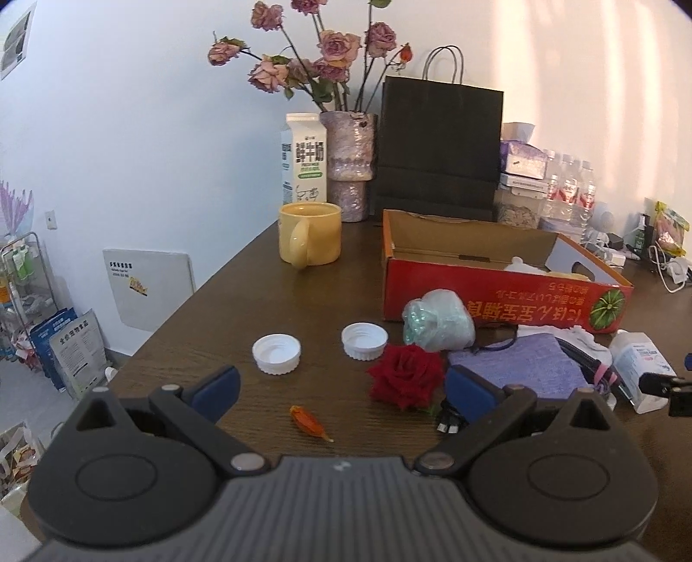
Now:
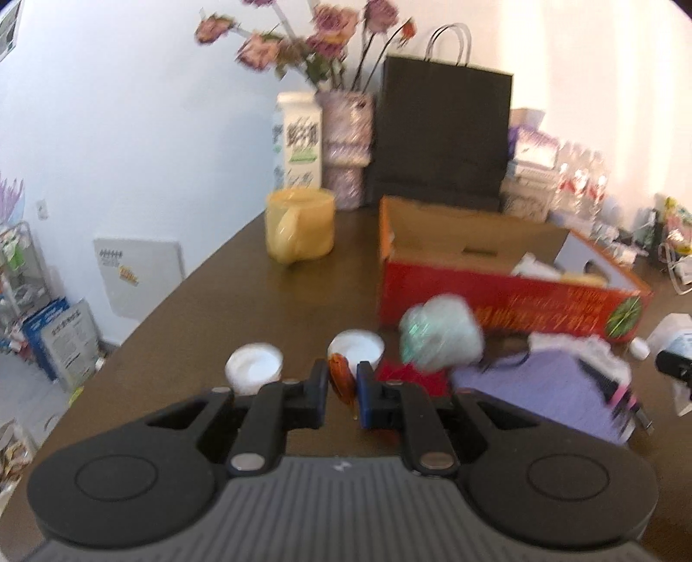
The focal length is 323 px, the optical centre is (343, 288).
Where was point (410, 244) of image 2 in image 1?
[409, 250]
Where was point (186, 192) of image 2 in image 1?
[196, 206]
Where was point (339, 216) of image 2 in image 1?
[345, 227]
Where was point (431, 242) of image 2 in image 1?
[429, 250]
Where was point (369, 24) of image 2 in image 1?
[370, 49]
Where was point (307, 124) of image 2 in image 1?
[313, 142]
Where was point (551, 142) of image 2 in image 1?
[541, 154]
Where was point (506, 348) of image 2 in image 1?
[496, 336]
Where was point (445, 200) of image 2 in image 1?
[442, 212]
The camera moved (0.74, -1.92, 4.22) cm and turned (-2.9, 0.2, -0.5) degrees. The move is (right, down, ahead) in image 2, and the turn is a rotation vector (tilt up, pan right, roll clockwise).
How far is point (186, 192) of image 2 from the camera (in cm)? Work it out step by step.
Same point in image 1: (196, 206)
Lens distortion: too large to triangulate
Depth by eye ≈ 79.6 cm
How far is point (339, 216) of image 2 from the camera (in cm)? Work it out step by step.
Same point in image 1: (345, 227)
Lens distortion: small
Corrected for the turn = (345, 227) rotated by (2.9, -0.2, 0.5) degrees = (344, 210)
Parallax in y = 210 − 216 = -6 px, too small to triangulate
Depth by eye ≈ 61.0 cm
